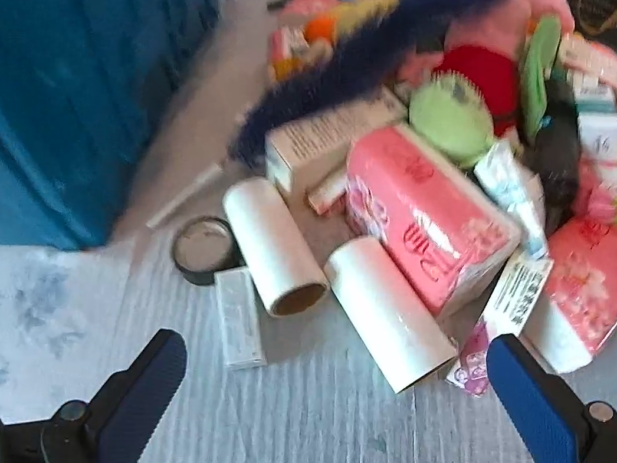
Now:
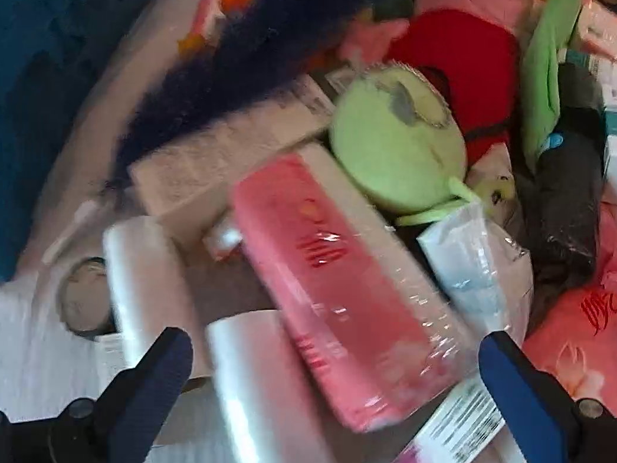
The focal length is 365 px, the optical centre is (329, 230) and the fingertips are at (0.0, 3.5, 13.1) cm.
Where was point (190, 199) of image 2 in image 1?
[319, 159]
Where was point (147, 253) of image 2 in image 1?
[270, 203]
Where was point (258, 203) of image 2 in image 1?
[375, 150]
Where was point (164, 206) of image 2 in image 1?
[298, 159]
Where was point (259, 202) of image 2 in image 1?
[377, 149]
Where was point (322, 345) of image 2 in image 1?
[423, 228]
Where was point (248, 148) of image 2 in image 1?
[351, 127]
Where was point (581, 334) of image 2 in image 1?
[582, 247]
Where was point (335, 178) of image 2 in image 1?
[419, 140]
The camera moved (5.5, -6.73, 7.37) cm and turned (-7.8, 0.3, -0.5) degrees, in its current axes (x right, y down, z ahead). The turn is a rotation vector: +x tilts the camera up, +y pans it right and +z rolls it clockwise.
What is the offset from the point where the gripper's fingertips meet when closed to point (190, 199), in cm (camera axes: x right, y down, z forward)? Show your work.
In image 1: (319, 159)
Lens distortion: small
Without the rotation = (319, 159) rotated by (7.8, -0.3, 0.5) degrees = (318, 106)
Shift in x = 318 - 190 = 128 px
Pixels from centre = 318 - 329 = -11 px
Depth = (focal length * move right - pixels from centre * move ahead) / shift = (365 * 5.5 - (-11) * 7.37) / 128 = (2007.5 - (-81.07)) / 128 = 2088.57 / 128 = 16.3 cm
Right of the camera ~ -6.6 cm
Down from the camera ~ -1.5 cm
Offset = (right, down, depth) - fingertips = (-6.6, -1.5, 16.3) - (0.0, 3.5, 13.1) = (-6.6, -5.0, 3.2) cm
Is that point where the fingertips would close? no
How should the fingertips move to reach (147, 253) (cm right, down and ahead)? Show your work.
In image 1: (270, 203)
Lens distortion: too large to triangulate
Estimated depth ~ 16.9 cm
Right of the camera ~ -9.3 cm
Down from the camera ~ 1.1 cm
Offset = (right, down, depth) - fingertips = (-9.3, 1.1, 16.9) - (0.0, 3.5, 13.1) = (-9.3, -2.4, 3.8) cm
Is that point where the fingertips would close? no
